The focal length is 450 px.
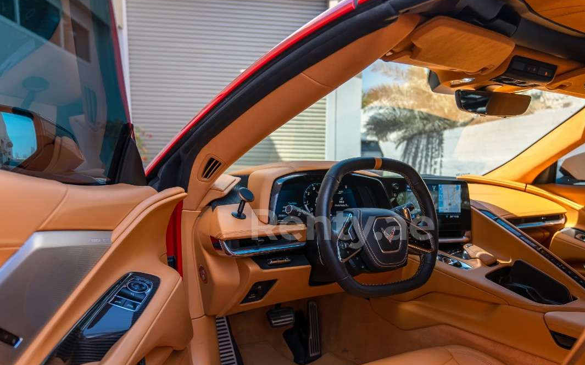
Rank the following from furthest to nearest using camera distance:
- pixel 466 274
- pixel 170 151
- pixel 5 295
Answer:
pixel 466 274, pixel 170 151, pixel 5 295

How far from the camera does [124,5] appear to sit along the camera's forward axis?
25.0ft

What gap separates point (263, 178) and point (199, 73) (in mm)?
6327

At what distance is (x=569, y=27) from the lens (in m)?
1.27

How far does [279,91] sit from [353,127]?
6386 millimetres

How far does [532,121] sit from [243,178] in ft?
10.1

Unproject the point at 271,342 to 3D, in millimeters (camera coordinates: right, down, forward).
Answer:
(-111, 896, 2457)

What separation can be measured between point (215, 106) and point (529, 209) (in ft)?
7.79

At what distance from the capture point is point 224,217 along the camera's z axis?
1792mm

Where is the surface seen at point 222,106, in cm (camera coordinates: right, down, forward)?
(-20, -22, 139)

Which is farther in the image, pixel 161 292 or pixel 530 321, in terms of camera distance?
pixel 530 321

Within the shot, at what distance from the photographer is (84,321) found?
1.04 meters

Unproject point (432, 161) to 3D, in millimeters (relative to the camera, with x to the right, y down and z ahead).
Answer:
(2101, -305, 6545)

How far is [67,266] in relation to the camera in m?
1.00

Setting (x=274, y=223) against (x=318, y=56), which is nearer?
(x=318, y=56)

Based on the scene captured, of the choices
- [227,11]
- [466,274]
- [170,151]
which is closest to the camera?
[170,151]

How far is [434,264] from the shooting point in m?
1.78

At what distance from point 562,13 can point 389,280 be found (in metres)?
1.37

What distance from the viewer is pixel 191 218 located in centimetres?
173

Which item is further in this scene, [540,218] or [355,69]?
[540,218]

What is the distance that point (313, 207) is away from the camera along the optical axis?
2.11m

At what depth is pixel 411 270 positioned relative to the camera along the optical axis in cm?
212

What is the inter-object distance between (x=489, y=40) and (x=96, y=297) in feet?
3.95
